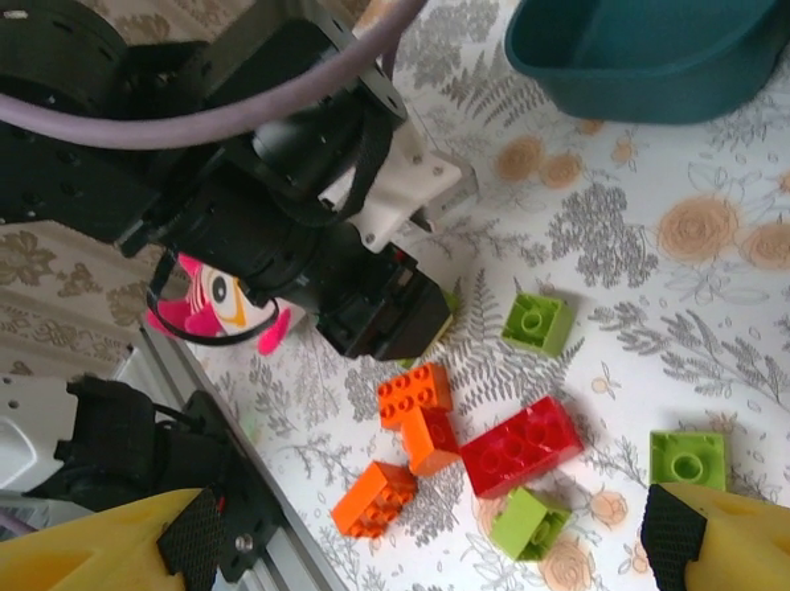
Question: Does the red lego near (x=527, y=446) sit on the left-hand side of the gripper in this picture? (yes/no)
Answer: no

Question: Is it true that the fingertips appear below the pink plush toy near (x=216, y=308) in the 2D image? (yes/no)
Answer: yes

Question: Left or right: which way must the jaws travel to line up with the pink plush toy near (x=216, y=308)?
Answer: left

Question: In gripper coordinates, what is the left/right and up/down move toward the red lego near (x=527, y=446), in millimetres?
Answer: 55 mm right and 113 mm down

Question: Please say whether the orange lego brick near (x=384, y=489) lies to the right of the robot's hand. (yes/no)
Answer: no

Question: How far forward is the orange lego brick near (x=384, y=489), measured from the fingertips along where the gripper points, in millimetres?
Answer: 173 mm

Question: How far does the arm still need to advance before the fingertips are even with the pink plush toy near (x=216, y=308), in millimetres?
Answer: 330 mm

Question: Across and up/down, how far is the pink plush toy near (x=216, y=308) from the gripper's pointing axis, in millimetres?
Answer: 178 mm left and 109 mm down

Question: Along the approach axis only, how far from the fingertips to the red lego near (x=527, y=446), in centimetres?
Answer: 15.6 cm

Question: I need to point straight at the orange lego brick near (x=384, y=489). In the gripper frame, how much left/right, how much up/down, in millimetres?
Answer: 26 mm left and 161 mm down

